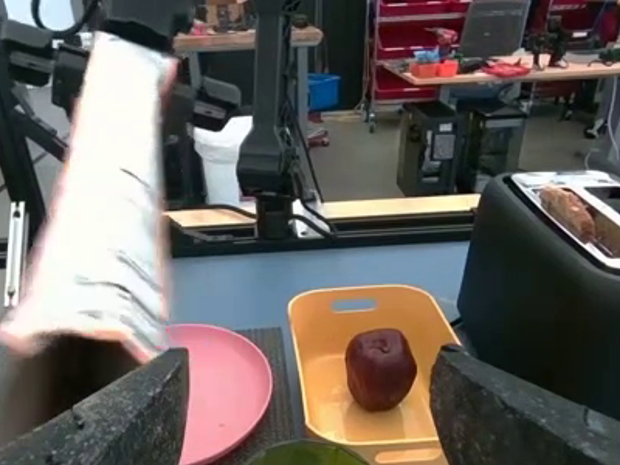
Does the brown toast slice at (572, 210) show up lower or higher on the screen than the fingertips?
Higher

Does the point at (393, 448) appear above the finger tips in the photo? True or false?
False

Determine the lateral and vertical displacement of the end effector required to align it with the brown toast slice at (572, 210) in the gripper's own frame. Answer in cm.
right 23.8 / down 3.0

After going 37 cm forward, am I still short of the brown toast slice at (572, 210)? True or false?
False

